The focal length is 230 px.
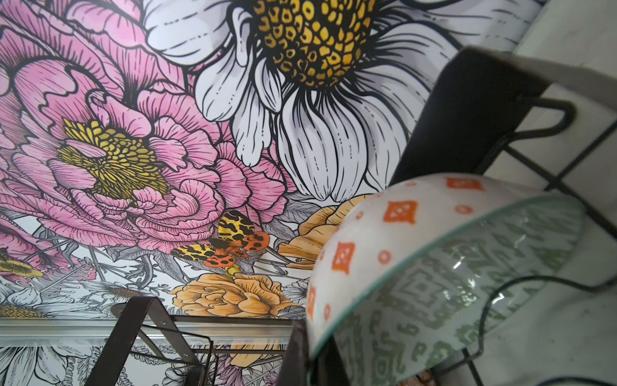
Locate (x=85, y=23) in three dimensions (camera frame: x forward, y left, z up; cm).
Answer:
(14.8, 13.7, 9.8)

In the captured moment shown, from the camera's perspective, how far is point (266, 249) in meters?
0.342

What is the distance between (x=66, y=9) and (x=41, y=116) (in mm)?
97

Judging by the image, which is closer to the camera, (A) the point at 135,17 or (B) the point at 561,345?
(B) the point at 561,345

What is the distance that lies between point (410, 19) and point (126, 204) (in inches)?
12.53

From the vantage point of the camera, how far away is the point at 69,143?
21.1 centimetres

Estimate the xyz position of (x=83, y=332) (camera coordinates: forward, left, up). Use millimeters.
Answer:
(537, 516, -299)

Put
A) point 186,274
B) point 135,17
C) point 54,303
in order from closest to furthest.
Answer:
1. point 135,17
2. point 186,274
3. point 54,303

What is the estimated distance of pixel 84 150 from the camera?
0.217 m

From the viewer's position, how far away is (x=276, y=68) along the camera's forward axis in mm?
167

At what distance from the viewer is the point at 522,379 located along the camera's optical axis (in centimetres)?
10.2

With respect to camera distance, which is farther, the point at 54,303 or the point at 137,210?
the point at 54,303

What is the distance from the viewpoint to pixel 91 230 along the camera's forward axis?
30.5cm

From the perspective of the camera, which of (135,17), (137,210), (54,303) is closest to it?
(135,17)

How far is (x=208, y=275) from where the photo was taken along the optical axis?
398 mm

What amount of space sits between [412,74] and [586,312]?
0.151 m

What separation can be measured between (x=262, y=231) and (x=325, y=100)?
185 millimetres

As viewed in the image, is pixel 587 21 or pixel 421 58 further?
pixel 421 58

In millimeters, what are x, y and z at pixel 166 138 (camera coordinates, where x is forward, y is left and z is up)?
(208, 124, 44)

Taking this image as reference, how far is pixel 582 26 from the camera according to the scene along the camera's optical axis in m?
0.111

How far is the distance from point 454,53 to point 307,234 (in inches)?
9.25

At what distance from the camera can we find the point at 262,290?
0.449 metres

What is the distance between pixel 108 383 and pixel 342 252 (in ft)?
0.613
